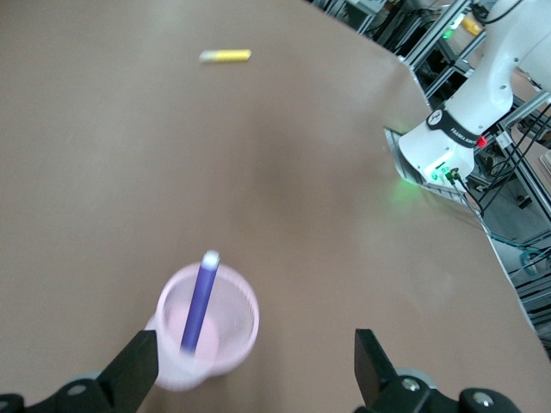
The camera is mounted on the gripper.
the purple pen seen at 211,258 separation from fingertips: 121 millimetres
